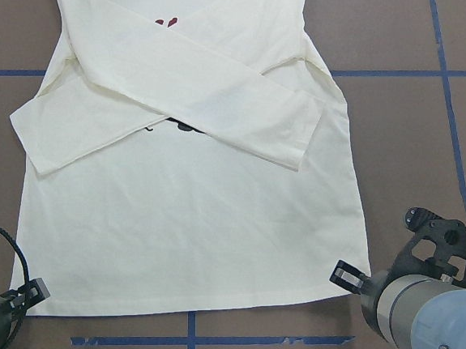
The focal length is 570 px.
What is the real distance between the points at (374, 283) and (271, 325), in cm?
22.9
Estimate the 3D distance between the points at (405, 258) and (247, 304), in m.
0.279
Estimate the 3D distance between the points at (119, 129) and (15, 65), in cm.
20.2
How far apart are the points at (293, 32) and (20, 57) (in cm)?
43.7
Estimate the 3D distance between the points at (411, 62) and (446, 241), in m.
0.425
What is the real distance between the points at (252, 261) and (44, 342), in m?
0.299
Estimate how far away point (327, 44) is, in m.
0.922
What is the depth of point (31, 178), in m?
0.828
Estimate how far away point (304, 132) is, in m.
0.856
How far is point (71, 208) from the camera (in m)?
0.819
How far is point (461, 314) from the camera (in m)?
0.397
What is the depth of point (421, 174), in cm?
84.4
